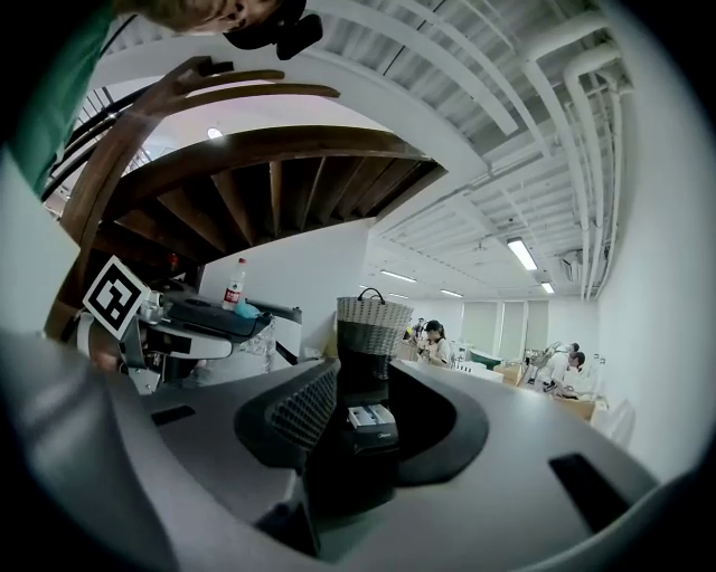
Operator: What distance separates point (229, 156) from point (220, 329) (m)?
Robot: approx 0.70 metres
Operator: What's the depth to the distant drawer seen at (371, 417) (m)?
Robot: Approximately 0.56 metres.
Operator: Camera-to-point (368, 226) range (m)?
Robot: 2.32 metres, roughly.
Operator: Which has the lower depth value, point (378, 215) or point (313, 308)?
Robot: It looks like point (313, 308) is nearer.
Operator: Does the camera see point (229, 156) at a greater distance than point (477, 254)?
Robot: No
